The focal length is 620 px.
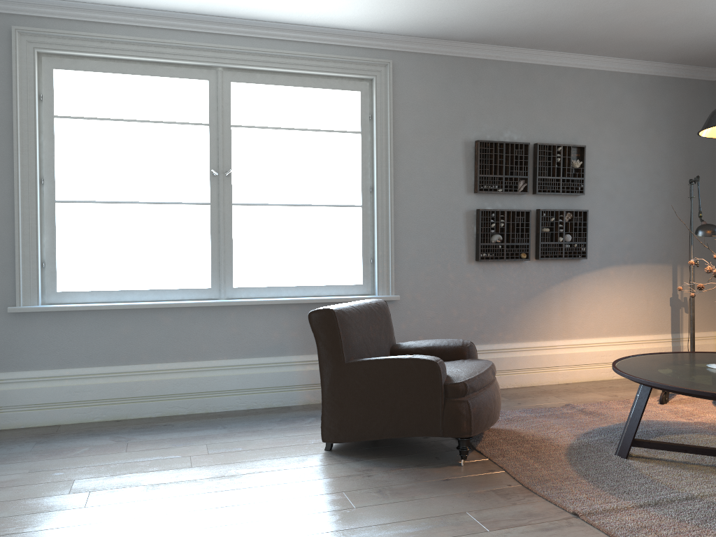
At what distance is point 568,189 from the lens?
5179 mm

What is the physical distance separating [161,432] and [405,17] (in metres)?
3.20

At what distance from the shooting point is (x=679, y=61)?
5.39 metres

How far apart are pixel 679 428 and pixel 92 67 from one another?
437 cm

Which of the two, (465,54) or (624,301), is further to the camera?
(624,301)

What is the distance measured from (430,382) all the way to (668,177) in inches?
144

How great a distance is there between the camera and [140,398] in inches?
164

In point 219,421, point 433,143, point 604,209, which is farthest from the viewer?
point 604,209

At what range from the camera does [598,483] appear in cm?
287

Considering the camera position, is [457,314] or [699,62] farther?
[699,62]

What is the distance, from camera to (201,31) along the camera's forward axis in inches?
170

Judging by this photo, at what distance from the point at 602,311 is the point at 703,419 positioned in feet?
4.96

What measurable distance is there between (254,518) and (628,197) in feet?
14.1

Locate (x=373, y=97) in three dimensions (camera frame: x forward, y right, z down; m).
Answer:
(4.71, 0.12, -1.27)

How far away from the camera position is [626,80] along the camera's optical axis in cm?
539

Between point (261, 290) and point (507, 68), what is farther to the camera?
point (507, 68)

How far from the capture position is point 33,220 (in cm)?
400

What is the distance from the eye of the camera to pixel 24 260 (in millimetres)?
3980

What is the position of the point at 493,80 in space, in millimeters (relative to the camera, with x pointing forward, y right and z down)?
(5003, 1097, -1482)

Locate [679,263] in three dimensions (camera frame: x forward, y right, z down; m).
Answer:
(5.57, 2.89, -0.01)

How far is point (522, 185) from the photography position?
5.08m

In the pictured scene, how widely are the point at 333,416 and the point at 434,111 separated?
261cm

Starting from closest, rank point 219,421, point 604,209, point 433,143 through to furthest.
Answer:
point 219,421 < point 433,143 < point 604,209
